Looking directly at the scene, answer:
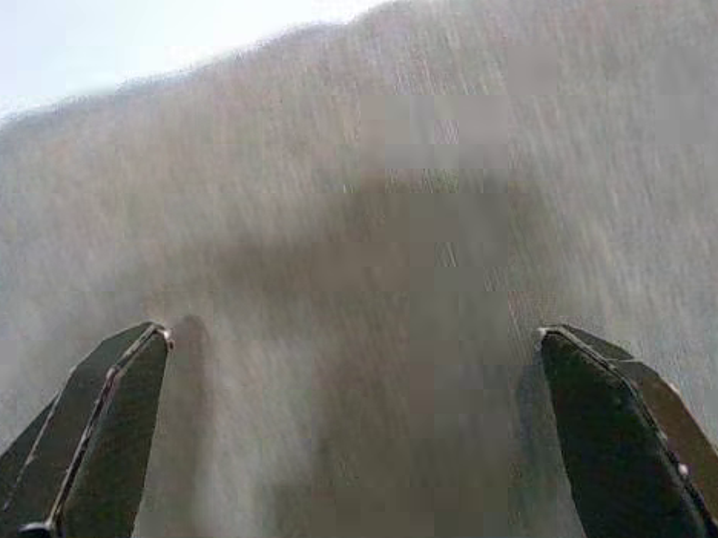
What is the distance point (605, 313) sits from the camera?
0.381ft

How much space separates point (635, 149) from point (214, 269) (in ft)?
0.281

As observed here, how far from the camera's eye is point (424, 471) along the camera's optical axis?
0.110 metres

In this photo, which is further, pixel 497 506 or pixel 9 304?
pixel 9 304

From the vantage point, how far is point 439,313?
118 mm

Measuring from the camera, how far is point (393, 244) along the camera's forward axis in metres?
0.123

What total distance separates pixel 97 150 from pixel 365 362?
0.085 meters

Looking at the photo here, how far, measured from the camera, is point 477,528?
0.352 feet

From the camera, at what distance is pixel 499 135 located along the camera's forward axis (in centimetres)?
12.9

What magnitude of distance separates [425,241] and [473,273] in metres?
0.011

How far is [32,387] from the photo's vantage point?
0.143 metres

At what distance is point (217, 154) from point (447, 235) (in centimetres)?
5.0

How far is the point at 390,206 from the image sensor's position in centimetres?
12.5

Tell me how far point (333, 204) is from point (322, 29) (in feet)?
0.170

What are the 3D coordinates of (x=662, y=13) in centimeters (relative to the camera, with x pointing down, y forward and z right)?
(-5.3, 13.3, 6.2)

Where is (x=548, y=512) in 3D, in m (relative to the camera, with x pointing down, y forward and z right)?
(0.041, 0.107, 0.032)

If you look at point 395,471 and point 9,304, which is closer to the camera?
point 395,471

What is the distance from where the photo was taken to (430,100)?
13.1cm

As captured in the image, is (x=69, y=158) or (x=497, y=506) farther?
(x=69, y=158)

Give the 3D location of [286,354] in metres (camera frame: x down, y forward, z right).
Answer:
(0.016, 0.118, -0.014)

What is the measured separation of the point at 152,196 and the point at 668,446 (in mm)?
101
